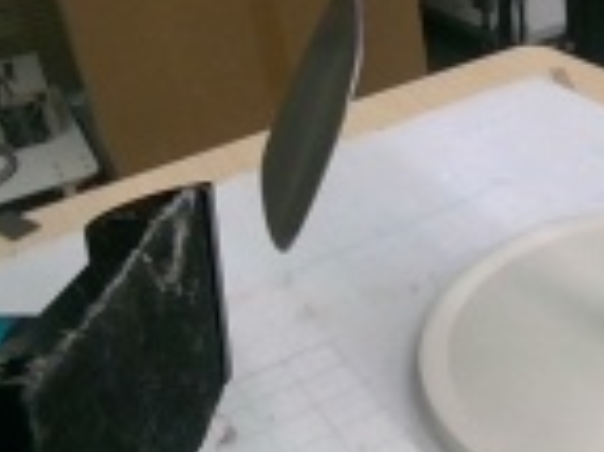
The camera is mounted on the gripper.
Query: Tell me the distance from the camera to the spot at pixel <259, 399>.
Result: Estimated at 42.1 cm.
Query: Could you work out the distance between the spot at pixel <259, 399> and the spot at pixel <310, 230>?
Result: About 14.8 cm apart.
Query: Tell me how far into the scene the spot at pixel <310, 230> sits, measured from the camera.
Result: The spot at pixel <310, 230> sits about 54.6 cm away.
Query: which is nearer, the spot at pixel <238, 445> or the spot at pixel <521, 145>
Result: The spot at pixel <238, 445> sits closer.
Query: Roughly how far is the spot at pixel <61, 340> from the spot at pixel <14, 378> in the actual scene?
Result: About 0.5 cm.
Query: what depth is the spot at pixel <221, 449> at
Result: 39.7 cm.
Query: Would you say the spot at pixel <14, 378> lies more than 5 cm from where the camera is?
Result: yes
Query: What is the distance between the camera and the spot at pixel <61, 340>?
Result: Roughly 7.1 cm from the viewpoint.
